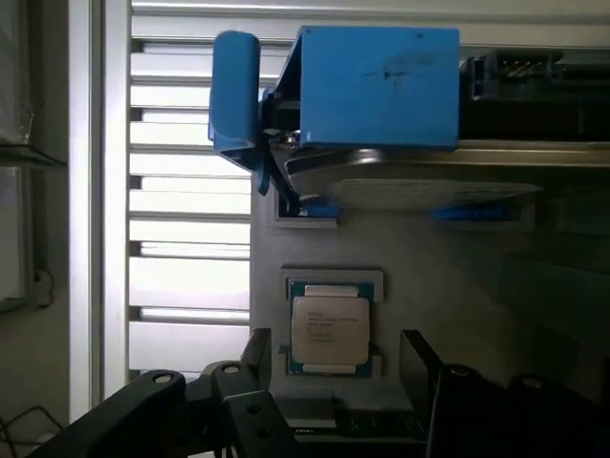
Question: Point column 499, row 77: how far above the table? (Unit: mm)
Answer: 150 millimeters

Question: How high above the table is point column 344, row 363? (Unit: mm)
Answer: 16 millimeters

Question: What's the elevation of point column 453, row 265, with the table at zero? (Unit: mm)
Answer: 0 millimeters

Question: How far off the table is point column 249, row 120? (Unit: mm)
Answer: 162 millimeters

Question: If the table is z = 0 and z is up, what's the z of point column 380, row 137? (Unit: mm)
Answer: 158 millimeters

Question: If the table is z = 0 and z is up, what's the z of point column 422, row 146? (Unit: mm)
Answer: 157 millimeters

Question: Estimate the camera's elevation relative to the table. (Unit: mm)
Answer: 219 millimeters

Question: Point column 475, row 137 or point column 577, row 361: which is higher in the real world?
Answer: Point column 475, row 137

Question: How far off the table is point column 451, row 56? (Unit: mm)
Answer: 156 millimeters

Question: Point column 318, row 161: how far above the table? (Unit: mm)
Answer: 141 millimeters

